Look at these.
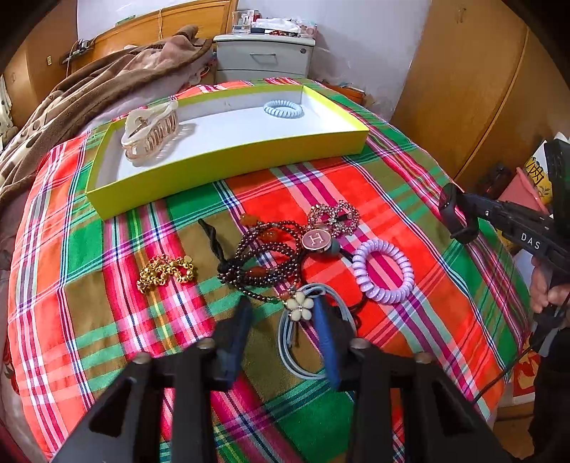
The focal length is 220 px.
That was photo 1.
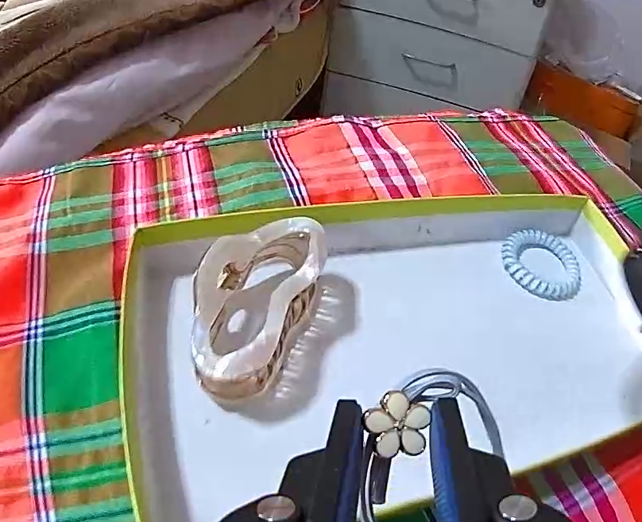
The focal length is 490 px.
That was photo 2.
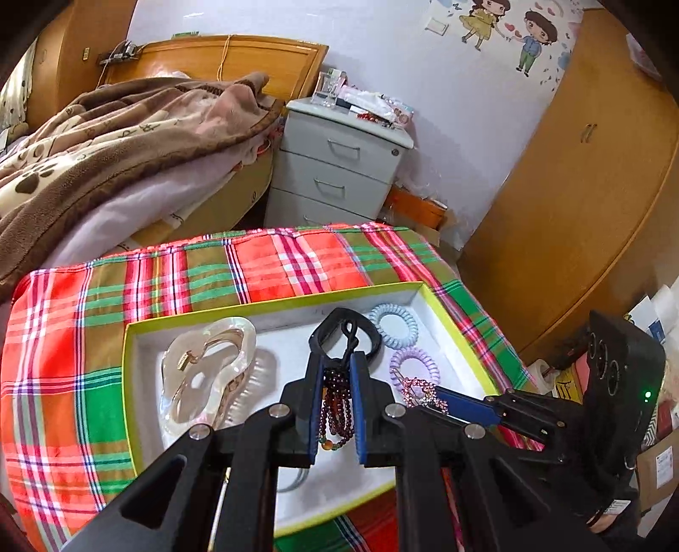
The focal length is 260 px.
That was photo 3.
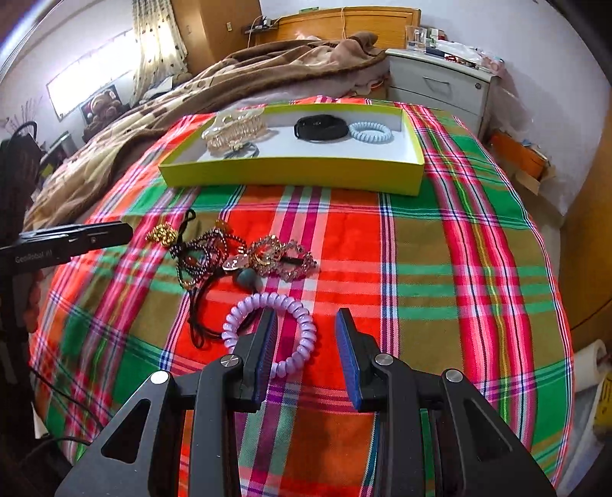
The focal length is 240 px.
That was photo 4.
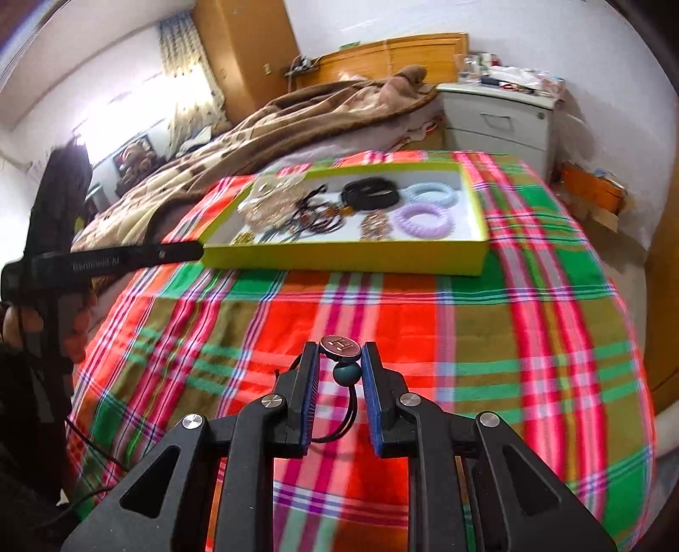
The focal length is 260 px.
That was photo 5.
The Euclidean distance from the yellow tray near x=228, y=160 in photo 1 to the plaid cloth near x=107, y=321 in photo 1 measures 153 millimeters.
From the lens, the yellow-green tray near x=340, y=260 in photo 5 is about 203 millimeters away.
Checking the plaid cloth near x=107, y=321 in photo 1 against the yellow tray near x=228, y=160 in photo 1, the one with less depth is the plaid cloth.
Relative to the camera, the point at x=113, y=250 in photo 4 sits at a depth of 199 millimeters.
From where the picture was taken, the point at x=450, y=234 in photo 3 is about 1355 millimeters away.
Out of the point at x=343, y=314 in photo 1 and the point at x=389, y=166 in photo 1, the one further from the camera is the point at x=389, y=166 in photo 1.
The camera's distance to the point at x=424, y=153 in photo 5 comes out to 344 millimeters.
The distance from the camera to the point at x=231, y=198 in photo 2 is 288 millimeters.
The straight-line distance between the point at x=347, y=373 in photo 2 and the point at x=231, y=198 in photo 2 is 129 millimeters.
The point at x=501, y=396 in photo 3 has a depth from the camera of 154 millimeters.
